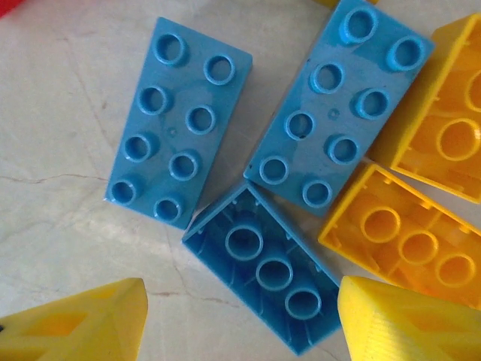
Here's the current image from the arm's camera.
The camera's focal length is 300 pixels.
**Question:** If this image were mirrored left-to-right, would the blue block @ (194, 74) then be to the left or right of the studs-up blue brick @ (366, 58)?
**Answer:** right

**Question:** Does moving the studs-up blue brick @ (366, 58) rightward, as the camera sees it, eat into the gap between it and the blue block @ (194, 74)?
**Answer:** no

